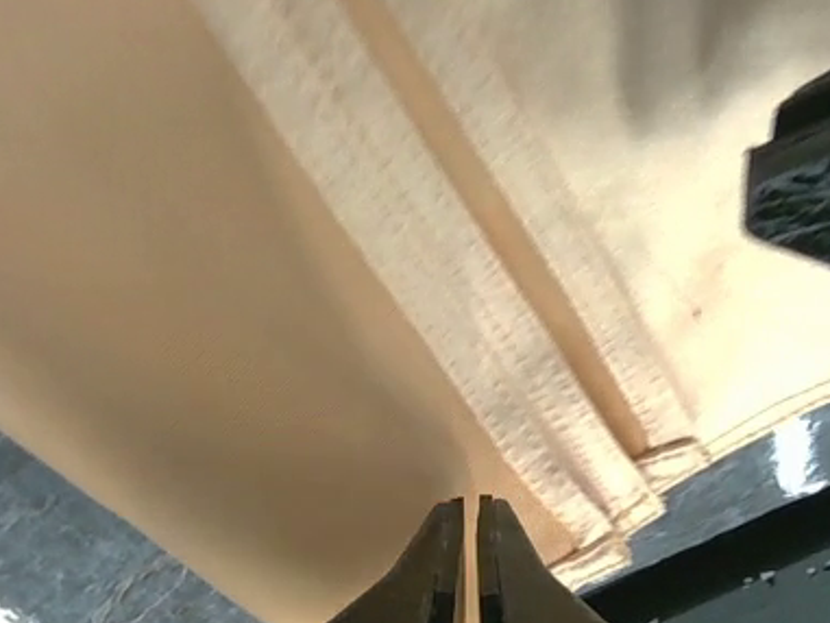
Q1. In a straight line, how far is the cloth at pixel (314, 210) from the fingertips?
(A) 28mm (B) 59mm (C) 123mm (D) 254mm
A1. (B)

